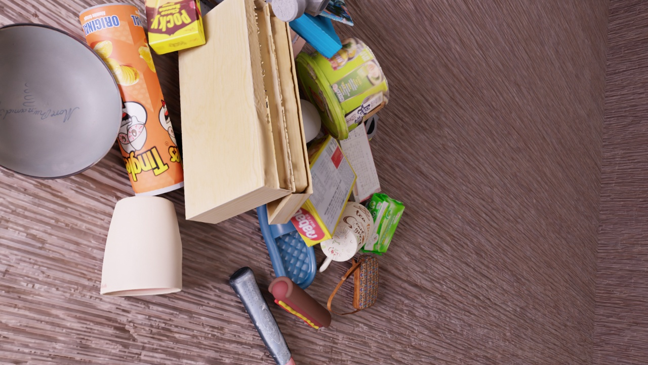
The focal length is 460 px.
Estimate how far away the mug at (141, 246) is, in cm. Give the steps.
Edge pixels: (141, 196), (141, 295)
Physical span across the view ≈ 11.6 cm
Apparent span = 295 − 196 = 99 px
Distance = focal length × physical span / apparent span = 460 × 11.6 / 99 = 53.9 cm
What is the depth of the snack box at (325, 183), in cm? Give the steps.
Edge pixels: (336, 140), (308, 246)
Physical span across the view ≈ 16.9 cm
Apparent span = √((336 − 308)² + (246 − 140)²) = 110 px
Distance = focal length × physical span / apparent span = 460 × 16.9 / 110 = 70.7 cm
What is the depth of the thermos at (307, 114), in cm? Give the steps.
Edge pixels: (180, 153), (318, 116)
Physical span across the view ≈ 20.4 cm
Apparent span = √((318 − 180)² + (153 − 116)²) = 143 px
Distance = focal length × physical span / apparent span = 460 × 20.4 / 143 = 65.6 cm
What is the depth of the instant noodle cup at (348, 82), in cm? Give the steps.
Edge pixels: (300, 53), (347, 137)
Physical span across the view ≈ 14.7 cm
Apparent span = √((347 − 300)² + (137 − 53)²) = 96 px
Distance = focal length × physical span / apparent span = 460 × 14.7 / 96 = 70.4 cm
